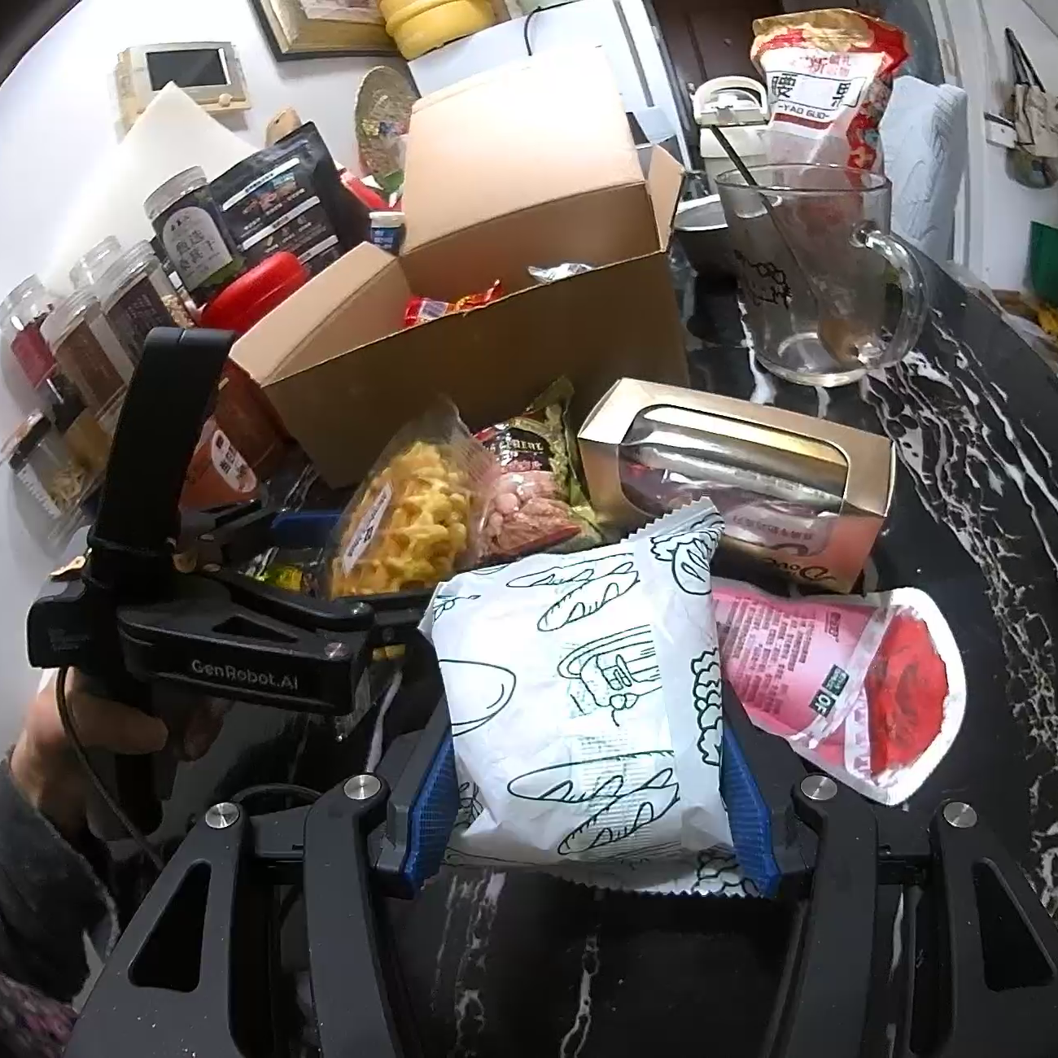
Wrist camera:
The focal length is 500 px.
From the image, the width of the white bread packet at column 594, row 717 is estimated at 2 inches.
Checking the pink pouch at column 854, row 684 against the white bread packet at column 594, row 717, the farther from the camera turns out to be the pink pouch.
